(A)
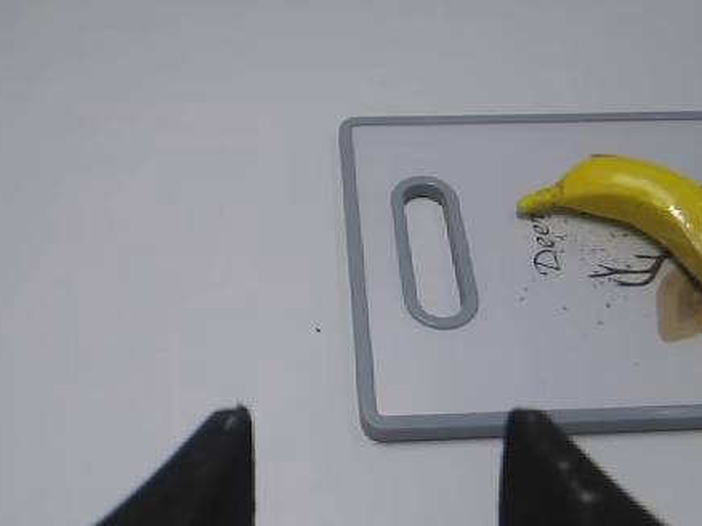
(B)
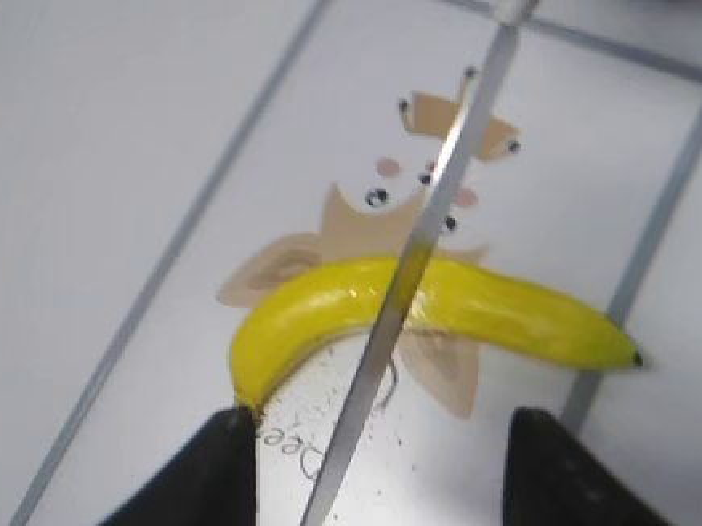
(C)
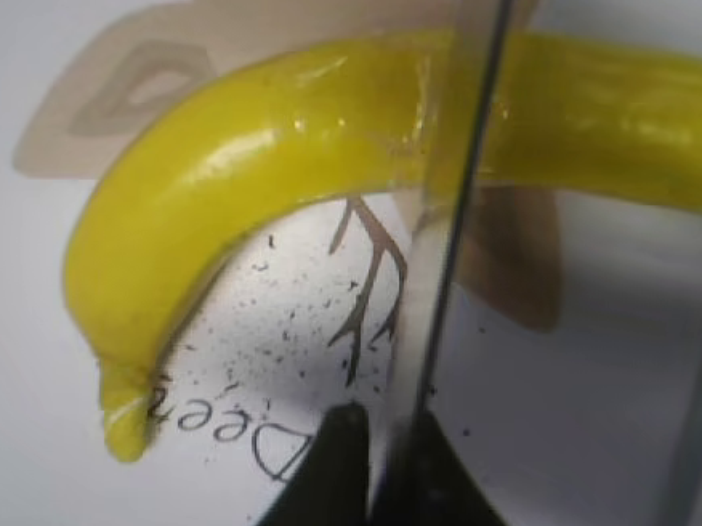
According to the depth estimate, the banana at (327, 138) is 16.4 cm from the camera.
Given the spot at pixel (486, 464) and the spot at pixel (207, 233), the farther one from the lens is the spot at pixel (486, 464).
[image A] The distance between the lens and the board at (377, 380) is 39.8 cm.
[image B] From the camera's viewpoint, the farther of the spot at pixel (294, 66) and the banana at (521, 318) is the spot at pixel (294, 66).
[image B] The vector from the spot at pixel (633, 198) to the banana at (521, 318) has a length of 9.2 cm.
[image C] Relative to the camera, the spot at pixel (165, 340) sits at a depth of 18.6 cm.
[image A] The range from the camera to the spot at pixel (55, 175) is 49.6 cm.
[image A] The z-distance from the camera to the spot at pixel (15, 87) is 55.3 cm.
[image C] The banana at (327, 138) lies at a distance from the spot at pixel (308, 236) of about 3.9 cm.
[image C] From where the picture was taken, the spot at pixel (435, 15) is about 18.7 cm away.
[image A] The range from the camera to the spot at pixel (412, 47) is 58.7 cm.
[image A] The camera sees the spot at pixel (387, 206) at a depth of 47.8 cm.
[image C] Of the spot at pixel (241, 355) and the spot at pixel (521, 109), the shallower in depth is the spot at pixel (521, 109).
